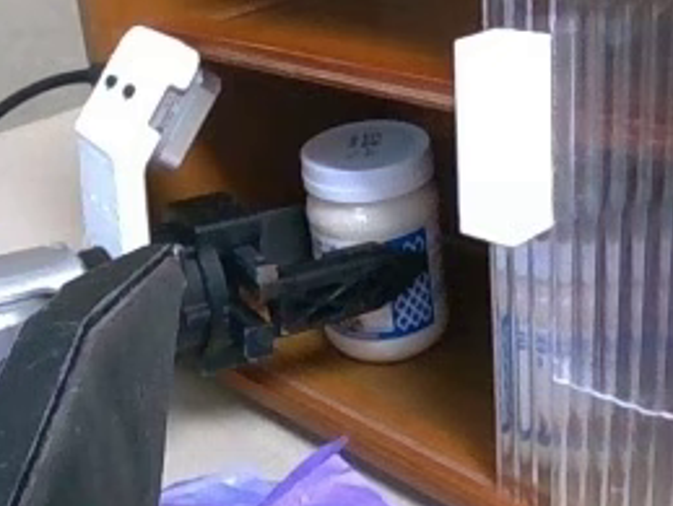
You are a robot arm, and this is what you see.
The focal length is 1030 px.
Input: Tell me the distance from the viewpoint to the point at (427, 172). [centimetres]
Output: 38.2 centimetres
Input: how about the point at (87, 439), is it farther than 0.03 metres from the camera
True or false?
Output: true
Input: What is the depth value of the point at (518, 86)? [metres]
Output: 0.261 metres
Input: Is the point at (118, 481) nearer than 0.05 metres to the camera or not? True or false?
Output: false
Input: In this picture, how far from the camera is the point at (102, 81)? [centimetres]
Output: 36.2 centimetres
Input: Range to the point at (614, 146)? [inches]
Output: 10.0 inches
